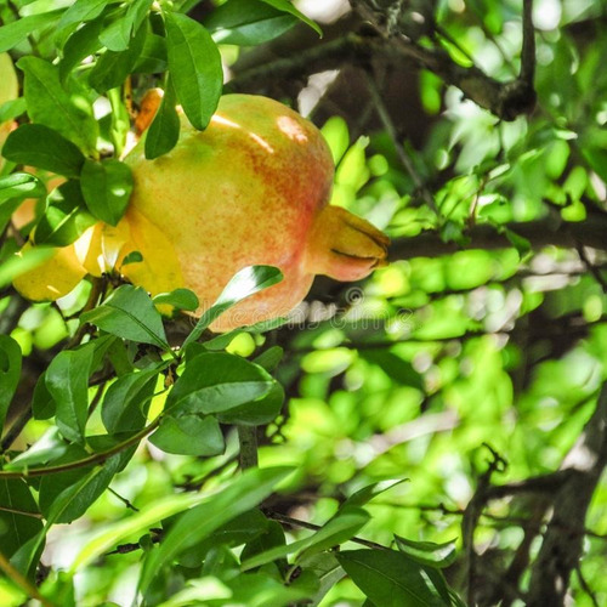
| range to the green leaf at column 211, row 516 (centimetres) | 47.4 |
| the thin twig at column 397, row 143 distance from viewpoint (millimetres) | 896 |
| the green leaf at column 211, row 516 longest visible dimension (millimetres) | 51 |
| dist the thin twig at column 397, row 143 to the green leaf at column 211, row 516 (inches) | 17.7 |
